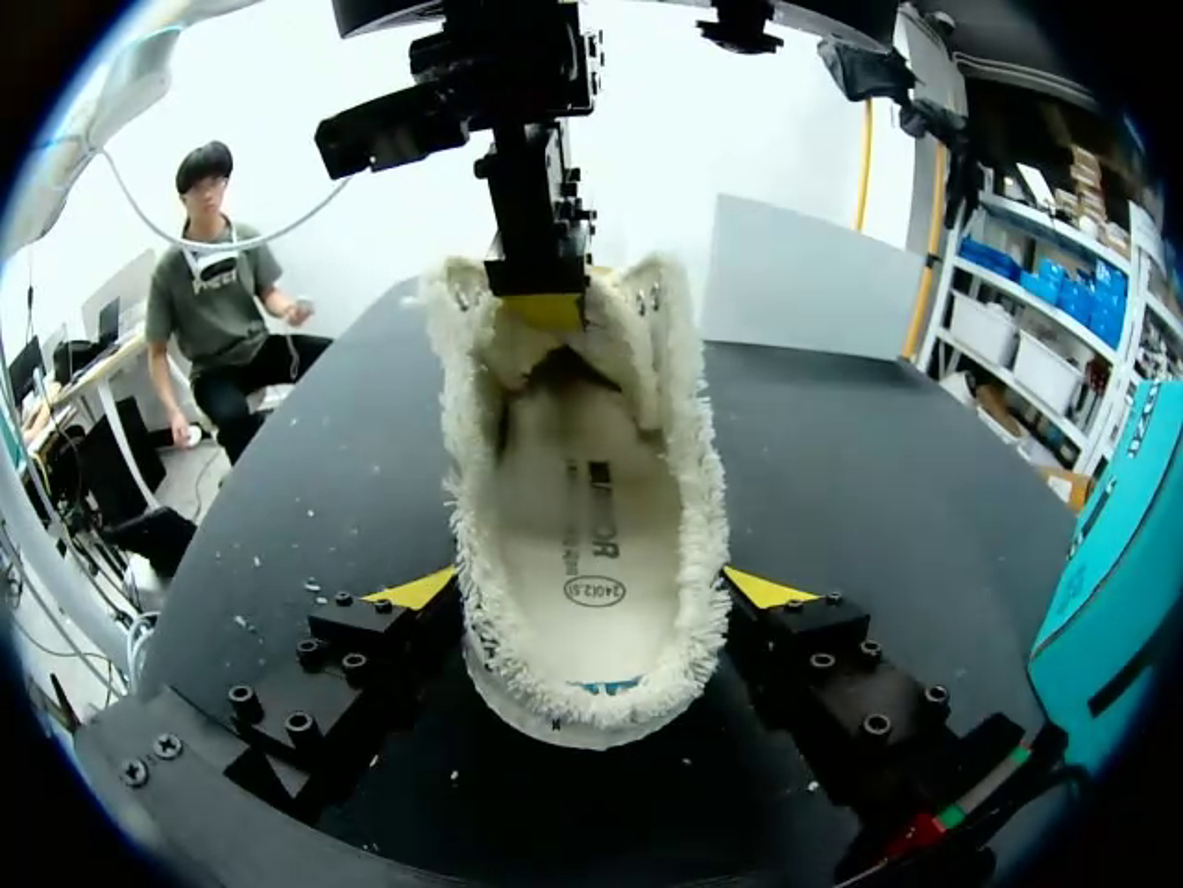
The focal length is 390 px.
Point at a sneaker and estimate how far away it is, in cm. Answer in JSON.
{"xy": [588, 518], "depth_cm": 13.2}
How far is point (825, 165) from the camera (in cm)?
130.7
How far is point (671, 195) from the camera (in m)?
1.376
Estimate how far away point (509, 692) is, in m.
0.072
